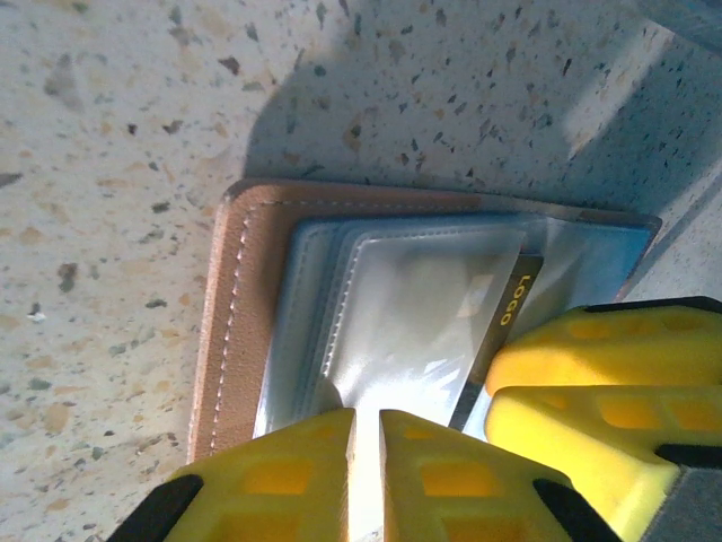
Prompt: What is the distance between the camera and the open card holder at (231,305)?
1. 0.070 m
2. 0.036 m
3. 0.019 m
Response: 1

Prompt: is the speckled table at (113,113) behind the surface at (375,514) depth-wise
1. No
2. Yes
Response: 1

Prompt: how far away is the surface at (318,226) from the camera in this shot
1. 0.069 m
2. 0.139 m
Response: 1

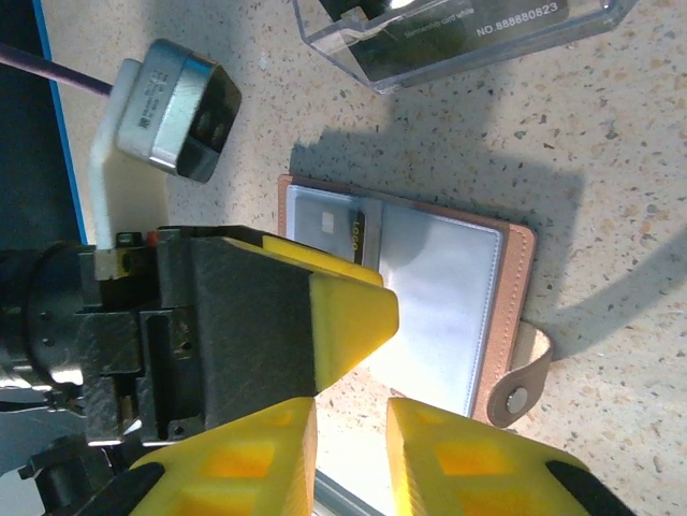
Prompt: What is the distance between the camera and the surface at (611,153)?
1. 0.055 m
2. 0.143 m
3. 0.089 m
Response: 2

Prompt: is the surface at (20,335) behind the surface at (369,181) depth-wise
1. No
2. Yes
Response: 1

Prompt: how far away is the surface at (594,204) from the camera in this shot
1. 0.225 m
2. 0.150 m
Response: 2

